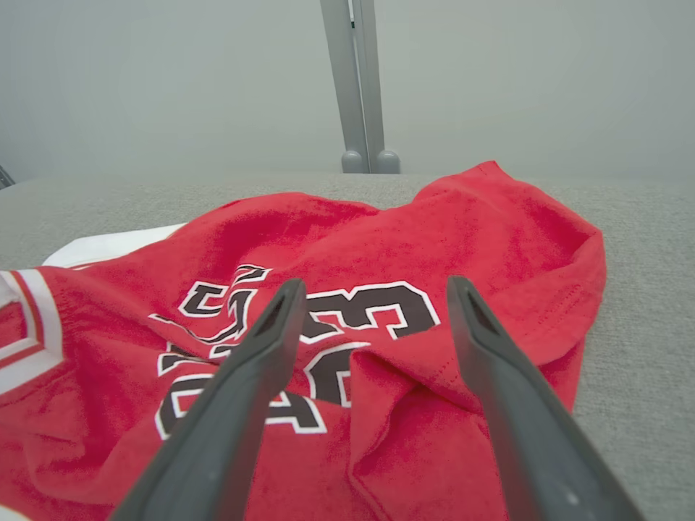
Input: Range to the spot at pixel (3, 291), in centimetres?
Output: 16.4 centimetres
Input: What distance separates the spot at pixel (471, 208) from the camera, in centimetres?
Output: 23.1 centimetres
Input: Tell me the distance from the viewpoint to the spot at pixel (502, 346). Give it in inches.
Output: 3.1 inches
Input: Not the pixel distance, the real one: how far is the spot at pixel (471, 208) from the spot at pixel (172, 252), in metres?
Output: 0.190 metres
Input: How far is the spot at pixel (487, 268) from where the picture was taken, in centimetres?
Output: 20.3 centimetres
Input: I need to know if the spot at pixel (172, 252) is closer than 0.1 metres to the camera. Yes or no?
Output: no
